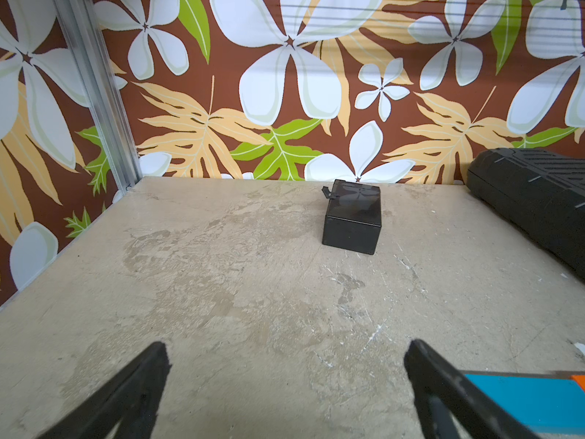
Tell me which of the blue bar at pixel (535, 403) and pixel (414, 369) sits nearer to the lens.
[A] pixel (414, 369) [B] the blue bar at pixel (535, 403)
[A]

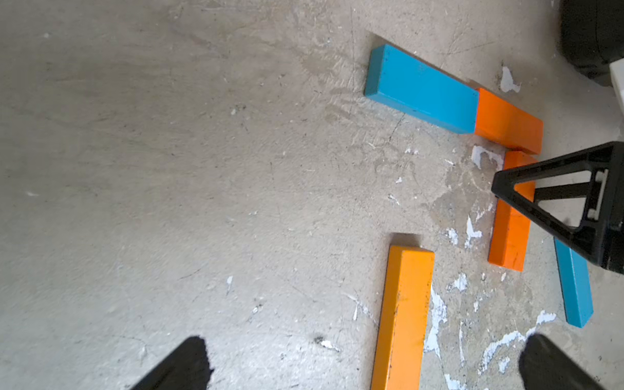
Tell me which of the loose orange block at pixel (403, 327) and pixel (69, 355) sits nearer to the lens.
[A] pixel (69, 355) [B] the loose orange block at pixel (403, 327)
[A]

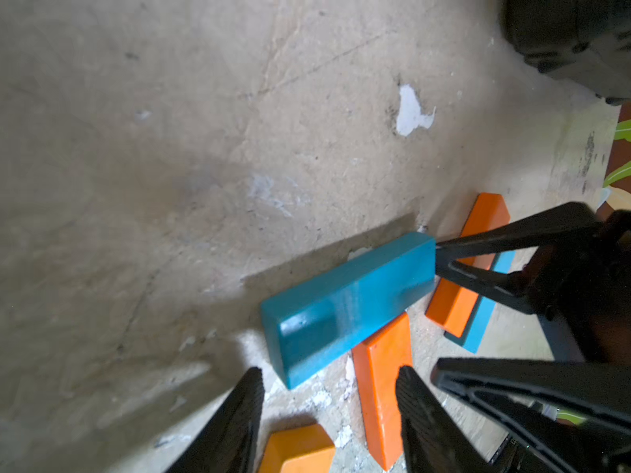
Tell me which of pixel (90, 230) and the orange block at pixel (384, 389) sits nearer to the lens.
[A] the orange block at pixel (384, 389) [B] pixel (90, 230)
[B]

